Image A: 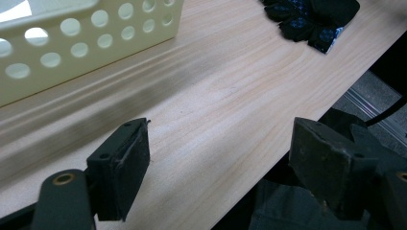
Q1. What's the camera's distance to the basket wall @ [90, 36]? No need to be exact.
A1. 4 inches

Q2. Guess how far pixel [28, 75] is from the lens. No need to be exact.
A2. 4 inches

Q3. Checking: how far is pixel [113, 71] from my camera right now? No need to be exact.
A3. 5 inches

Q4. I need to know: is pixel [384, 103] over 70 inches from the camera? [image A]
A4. no

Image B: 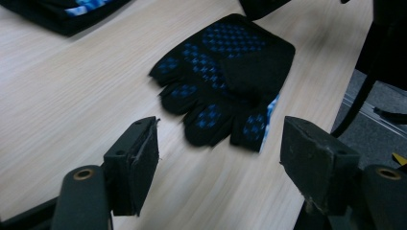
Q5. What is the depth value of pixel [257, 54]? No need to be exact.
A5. 7 inches

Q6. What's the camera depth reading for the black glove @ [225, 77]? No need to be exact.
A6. 6 inches

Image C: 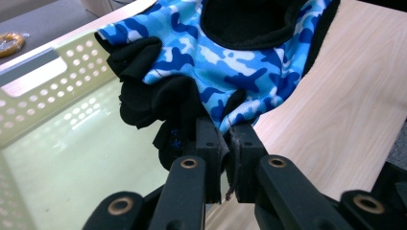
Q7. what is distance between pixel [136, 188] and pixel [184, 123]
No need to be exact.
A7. 7 inches

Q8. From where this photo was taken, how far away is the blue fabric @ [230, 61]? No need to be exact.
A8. 3 inches

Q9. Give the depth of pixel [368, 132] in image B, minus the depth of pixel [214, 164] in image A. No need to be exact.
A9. 36 inches

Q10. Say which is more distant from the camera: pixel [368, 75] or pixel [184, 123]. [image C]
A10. pixel [368, 75]

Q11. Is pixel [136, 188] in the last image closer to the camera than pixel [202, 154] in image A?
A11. no

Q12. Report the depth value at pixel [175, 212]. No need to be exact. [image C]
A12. 2 inches

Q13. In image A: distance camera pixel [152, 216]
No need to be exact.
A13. 4 inches

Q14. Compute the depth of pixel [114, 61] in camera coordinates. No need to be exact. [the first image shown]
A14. 6 inches

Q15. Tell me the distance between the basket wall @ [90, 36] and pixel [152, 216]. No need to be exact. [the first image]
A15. 4 inches

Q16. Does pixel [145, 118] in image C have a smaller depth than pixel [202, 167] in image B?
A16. yes

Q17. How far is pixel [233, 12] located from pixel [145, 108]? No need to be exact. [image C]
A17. 2 inches

